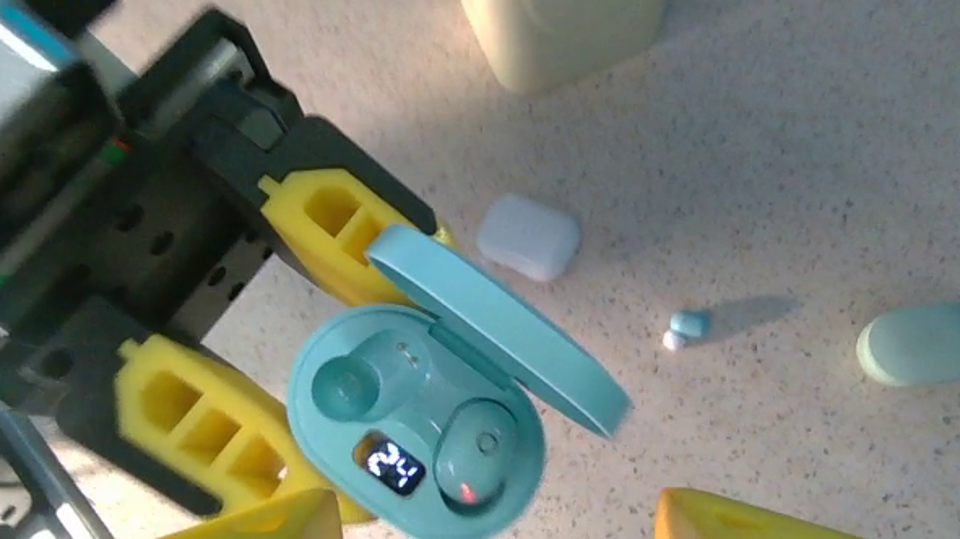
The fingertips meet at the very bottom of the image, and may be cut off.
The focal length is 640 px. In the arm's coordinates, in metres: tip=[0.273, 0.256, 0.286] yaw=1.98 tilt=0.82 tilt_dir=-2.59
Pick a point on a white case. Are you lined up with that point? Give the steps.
White case: pixel (530, 234)
Going straight down, the gripper lands at: (529, 520)
Offset right in the image ≈ -0.016 m
Offset up in the image ≈ 0.159 m
Image right, in the arm's axes = (cos(yaw), sin(yaw)) = (cos(1.98), sin(1.98)) = (-0.398, 0.917)
Image up, in the arm's axes = (-sin(yaw), cos(yaw)) = (-0.917, -0.398)
Move = offset right × image right + offset up × image up = -0.016 × (-0.398, 0.917) + 0.159 × (-0.917, -0.398) = (-0.139, -0.078) m
Goal = tip + move = (0.273, 0.256) + (-0.139, -0.078) = (0.134, 0.178) m
Length of the move = √((-0.139)² + (-0.078)²) = 0.159 m
Lined up (within 0.02 m)? 0.159 ≥ 0.02, so no
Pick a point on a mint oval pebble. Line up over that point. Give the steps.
Mint oval pebble: pixel (926, 346)
Going straight down, the gripper lands at: (529, 520)
Offset right in the image ≈ 0.184 m
Offset up in the image ≈ 0.078 m
Image right, in the arm's axes = (cos(yaw), sin(yaw)) = (cos(1.98), sin(1.98)) = (-0.398, 0.917)
Image up, in the arm's axes = (-sin(yaw), cos(yaw)) = (-0.917, -0.398)
Move = offset right × image right + offset up × image up = 0.184 × (-0.398, 0.917) + 0.078 × (-0.917, -0.398) = (-0.145, 0.138) m
Goal = tip + move = (0.273, 0.256) + (-0.145, 0.138) = (0.128, 0.394) m
Length of the move = √((-0.145)² + 0.138²) = 0.200 m
Already lined up (within 0.02 m)? 0.200 ≥ 0.02, so no
